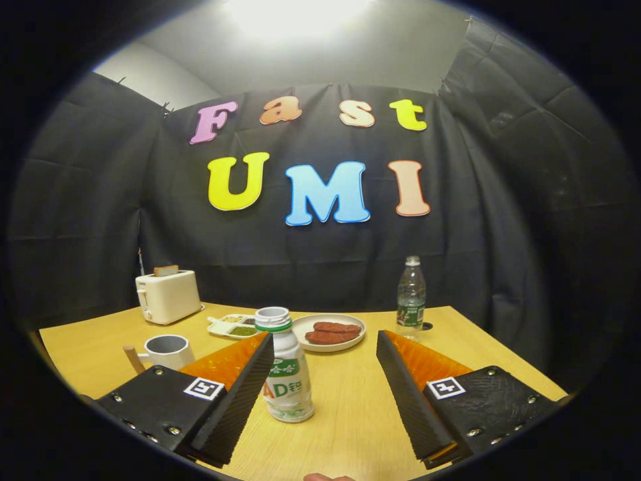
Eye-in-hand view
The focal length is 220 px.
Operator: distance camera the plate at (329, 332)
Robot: Estimated at 48.5 centimeters.
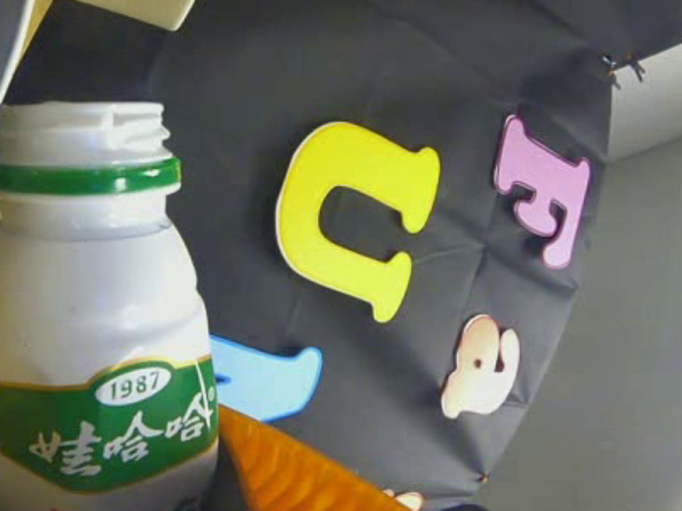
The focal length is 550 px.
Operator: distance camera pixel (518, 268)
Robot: Estimated at 100.0 centimeters.
